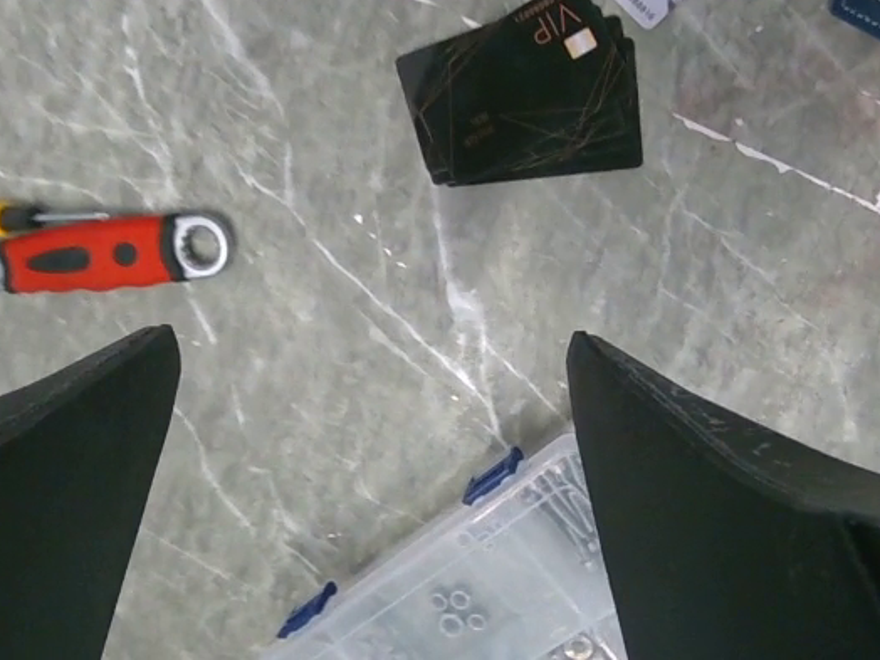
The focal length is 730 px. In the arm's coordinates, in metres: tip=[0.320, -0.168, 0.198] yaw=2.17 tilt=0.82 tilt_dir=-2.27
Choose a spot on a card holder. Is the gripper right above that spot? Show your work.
Card holder: at (859, 9)
Going straight down, the gripper lands at: (503, 258)
Offset right in the picture ≈ 0.134 m
Offset up in the picture ≈ 0.100 m
Picture right, in the arm's axes = (cos(yaw), sin(yaw)) = (cos(2.17), sin(2.17)) = (-0.564, 0.826)
Picture up, in the arm's axes = (-sin(yaw), cos(yaw)) = (-0.826, -0.564)
Move = offset right × picture right + offset up × picture up = 0.134 × (-0.564, 0.826) + 0.100 × (-0.826, -0.564) = (-0.158, 0.054) m
Target = tip + move = (0.320, -0.168) + (-0.158, 0.054) = (0.162, -0.114) m
Distance to move = √((-0.158)² + 0.054²) = 0.167 m
Lined up (within 0.02 m)? 0.167 ≥ 0.02, so no
